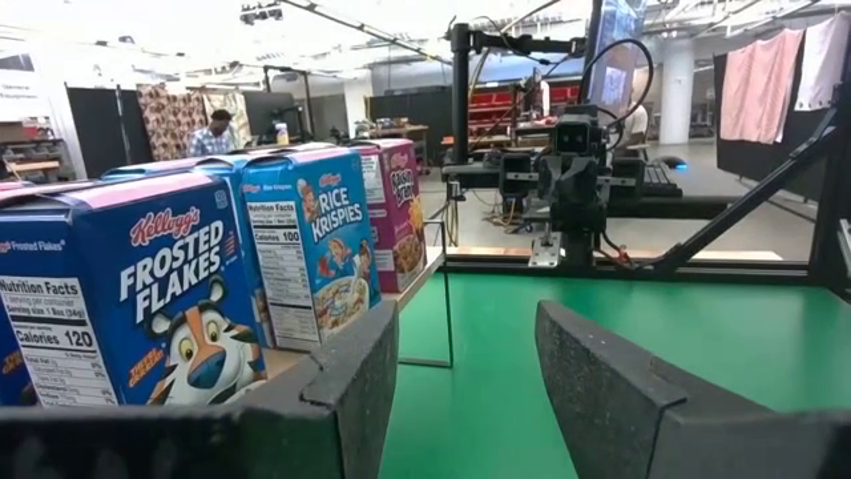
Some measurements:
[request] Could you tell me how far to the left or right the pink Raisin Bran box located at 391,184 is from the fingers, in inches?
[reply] Left by 1.6 in.
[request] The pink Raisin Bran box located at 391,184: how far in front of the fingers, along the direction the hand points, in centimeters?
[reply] 24.6 cm.
